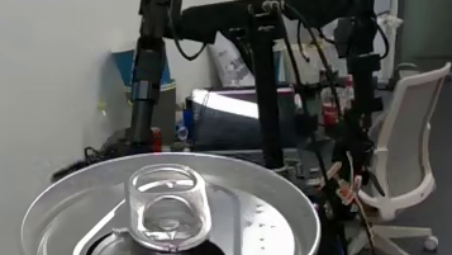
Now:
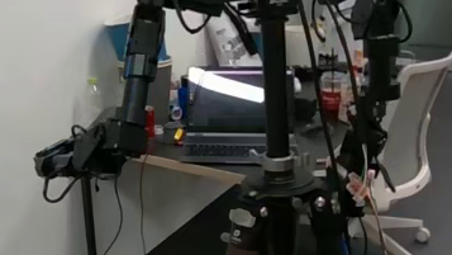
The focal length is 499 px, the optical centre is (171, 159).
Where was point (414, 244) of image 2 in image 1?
[423, 252]
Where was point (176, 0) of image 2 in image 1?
[174, 31]
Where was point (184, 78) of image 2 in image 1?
[188, 99]
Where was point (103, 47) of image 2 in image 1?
[110, 73]
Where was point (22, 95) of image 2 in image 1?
[35, 122]
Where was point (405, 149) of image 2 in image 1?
[408, 158]
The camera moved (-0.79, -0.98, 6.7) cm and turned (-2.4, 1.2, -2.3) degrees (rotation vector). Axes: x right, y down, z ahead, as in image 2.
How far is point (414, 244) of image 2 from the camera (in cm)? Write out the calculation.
Match in image 1: (423, 252)
Lens distortion: small
With the camera's turn undone = (423, 252) rotated by (2.4, -1.2, 2.3) degrees = (405, 239)
Disparity in x = 405 − 414 = -9 px, too small to triangulate
Depth by eye ≈ 237.8 cm
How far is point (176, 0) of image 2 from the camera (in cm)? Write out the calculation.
Match in image 1: (174, 31)
Lens distortion: small
With the camera's turn undone = (174, 31) rotated by (2.4, -1.2, 2.3) degrees = (169, 8)
Disparity in y = 8 − 0 = 8 px, too small to triangulate
Depth by eye ≈ 59.9 cm
